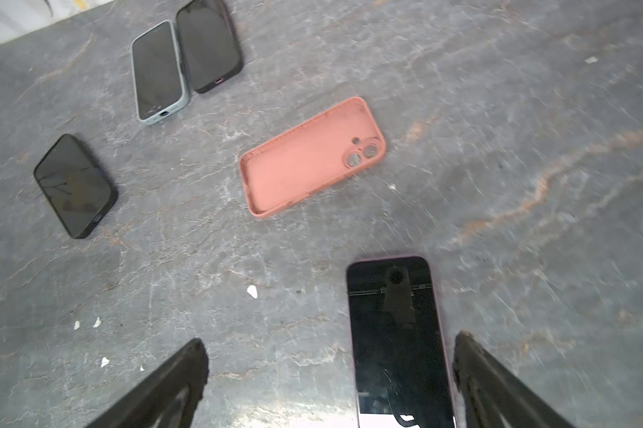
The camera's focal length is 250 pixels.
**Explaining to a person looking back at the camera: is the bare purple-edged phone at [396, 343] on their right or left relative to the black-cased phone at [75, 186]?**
left

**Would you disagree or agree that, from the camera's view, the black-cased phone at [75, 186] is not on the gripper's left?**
disagree

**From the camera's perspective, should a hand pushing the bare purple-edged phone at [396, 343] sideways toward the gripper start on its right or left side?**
right

